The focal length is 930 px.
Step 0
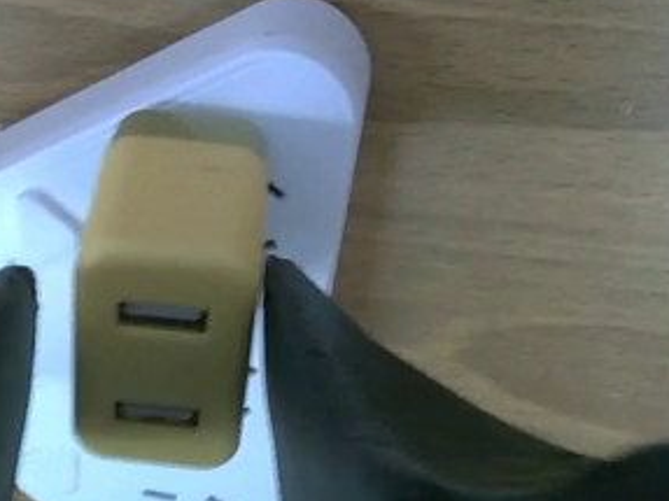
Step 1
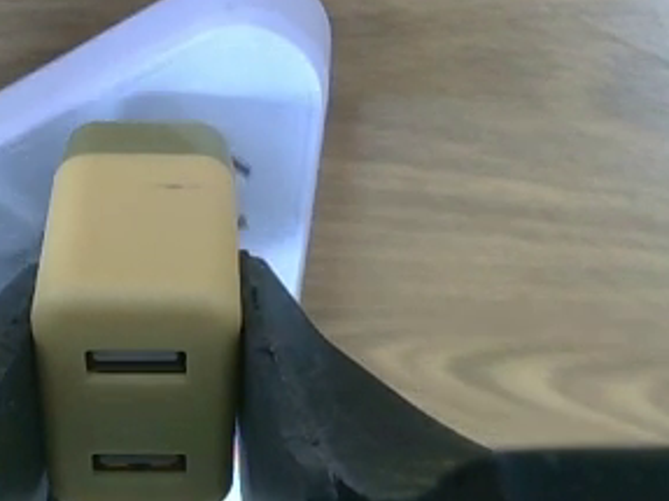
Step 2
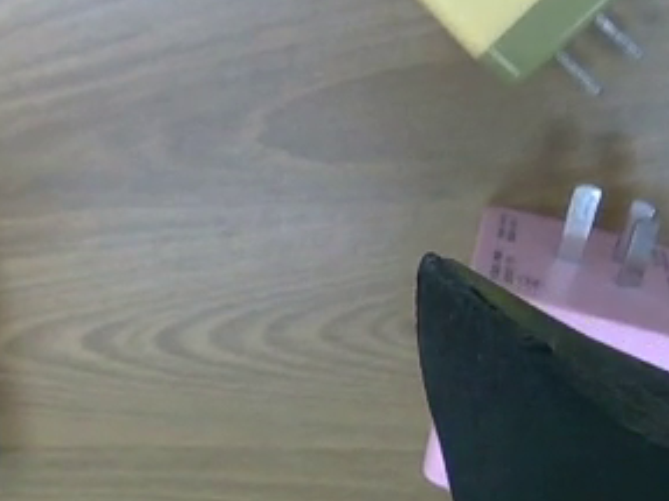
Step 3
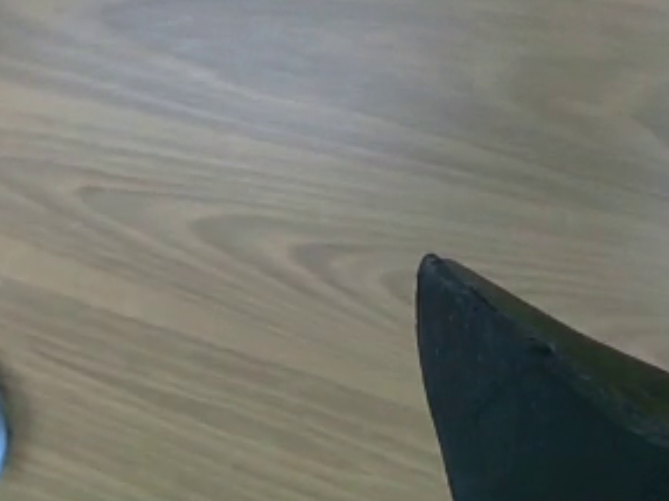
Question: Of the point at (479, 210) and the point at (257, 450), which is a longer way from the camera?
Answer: The point at (257, 450) is farther.

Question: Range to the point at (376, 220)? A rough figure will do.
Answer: The point at (376, 220) sits about 0.28 meters away.

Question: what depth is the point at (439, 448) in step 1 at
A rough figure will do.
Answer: It's about 0.08 meters away.

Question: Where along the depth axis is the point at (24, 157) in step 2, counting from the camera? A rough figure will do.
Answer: Its depth is about 0.31 meters.

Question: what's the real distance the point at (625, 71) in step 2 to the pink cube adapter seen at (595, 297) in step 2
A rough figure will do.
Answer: About 0.07 meters, straight-line.

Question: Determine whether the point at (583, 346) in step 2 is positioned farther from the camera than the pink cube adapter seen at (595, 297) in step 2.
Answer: no

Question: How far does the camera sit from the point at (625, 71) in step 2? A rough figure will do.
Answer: The depth is 0.26 meters.

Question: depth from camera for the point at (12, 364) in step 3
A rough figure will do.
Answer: I'd estimate 0.36 meters.

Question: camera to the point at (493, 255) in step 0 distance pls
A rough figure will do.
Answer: Approximately 0.20 meters.

